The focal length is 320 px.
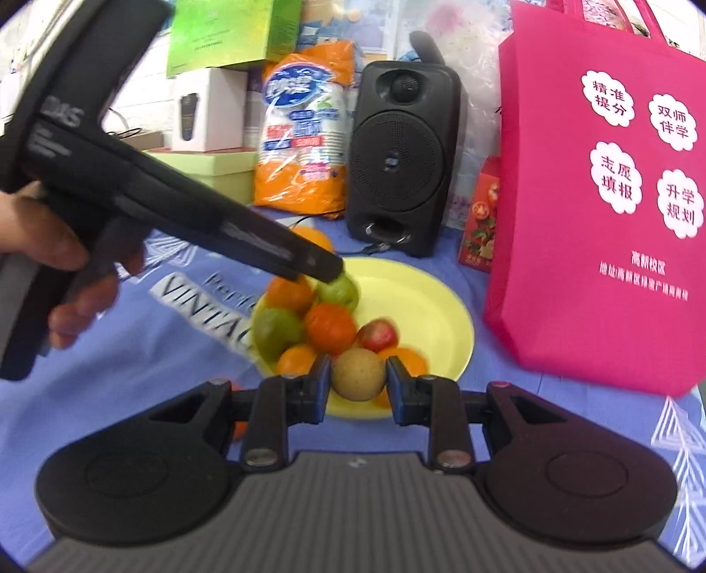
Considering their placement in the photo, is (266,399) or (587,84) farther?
(587,84)

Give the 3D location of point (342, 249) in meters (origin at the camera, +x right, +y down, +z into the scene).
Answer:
(-0.017, -0.040, 0.393)

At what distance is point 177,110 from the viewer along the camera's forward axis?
458 mm

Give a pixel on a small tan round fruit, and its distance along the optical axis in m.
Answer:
(357, 374), 0.124 m

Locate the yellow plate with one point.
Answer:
(423, 299)

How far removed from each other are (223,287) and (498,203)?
29.0 cm

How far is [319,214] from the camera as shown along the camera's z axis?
1.499 feet

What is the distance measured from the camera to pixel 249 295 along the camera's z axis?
313mm

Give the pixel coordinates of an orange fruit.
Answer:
(238, 430)

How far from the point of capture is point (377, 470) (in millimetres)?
53

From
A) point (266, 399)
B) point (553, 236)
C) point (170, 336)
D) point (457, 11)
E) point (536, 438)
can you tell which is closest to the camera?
point (536, 438)

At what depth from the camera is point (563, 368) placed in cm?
22.8

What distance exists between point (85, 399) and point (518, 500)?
0.273 meters

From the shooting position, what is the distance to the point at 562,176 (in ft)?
0.754

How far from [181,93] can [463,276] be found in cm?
54.0

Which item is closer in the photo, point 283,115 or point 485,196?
point 485,196

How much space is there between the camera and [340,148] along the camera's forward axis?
0.443 metres

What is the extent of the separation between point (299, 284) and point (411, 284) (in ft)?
0.379

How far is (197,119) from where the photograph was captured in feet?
1.477

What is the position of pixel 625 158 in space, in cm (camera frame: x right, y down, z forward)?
(26.1, -12.0, 22.0)
